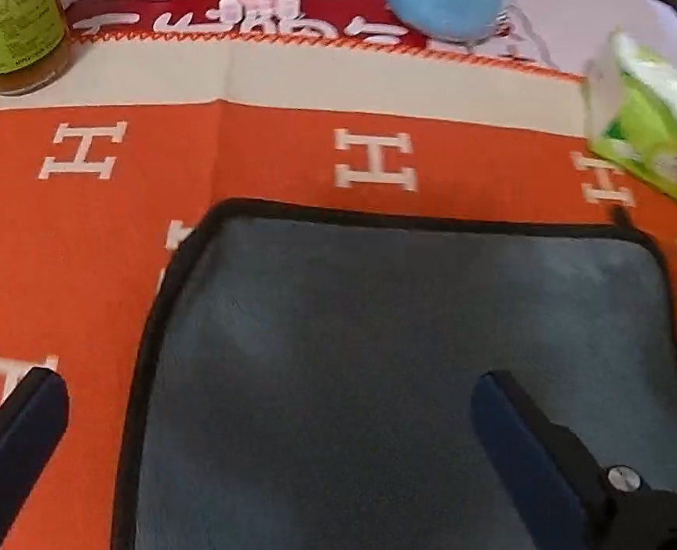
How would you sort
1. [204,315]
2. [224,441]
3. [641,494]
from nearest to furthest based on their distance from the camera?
[641,494]
[224,441]
[204,315]

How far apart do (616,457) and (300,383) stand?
16.8cm

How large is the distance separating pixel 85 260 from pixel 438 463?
0.193 m

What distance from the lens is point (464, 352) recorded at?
222mm

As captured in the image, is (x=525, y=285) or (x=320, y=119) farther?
(x=320, y=119)

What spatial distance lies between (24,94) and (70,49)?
5.3 centimetres

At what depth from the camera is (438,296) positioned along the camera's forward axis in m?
0.233

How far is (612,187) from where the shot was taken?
1.002 ft

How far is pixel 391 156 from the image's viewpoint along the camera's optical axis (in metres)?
0.281

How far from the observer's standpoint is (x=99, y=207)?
233 millimetres

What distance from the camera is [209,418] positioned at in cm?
18.6

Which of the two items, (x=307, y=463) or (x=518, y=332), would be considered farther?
(x=518, y=332)

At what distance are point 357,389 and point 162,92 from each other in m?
0.215

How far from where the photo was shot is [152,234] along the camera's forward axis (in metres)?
0.232

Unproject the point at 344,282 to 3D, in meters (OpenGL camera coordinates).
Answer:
(0.003, -0.003, -0.228)

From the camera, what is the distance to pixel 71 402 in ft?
0.618

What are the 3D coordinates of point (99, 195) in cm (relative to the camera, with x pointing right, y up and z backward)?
(-12.9, 4.2, -23.6)

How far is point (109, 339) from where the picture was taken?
0.671 ft

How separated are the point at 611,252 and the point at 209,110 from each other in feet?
0.856

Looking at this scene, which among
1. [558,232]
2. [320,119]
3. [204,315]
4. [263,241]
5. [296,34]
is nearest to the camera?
[204,315]

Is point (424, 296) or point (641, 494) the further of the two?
point (424, 296)

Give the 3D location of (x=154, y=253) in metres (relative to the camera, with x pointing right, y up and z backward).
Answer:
(-0.091, 0.010, -0.228)

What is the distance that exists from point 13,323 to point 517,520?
0.833 feet
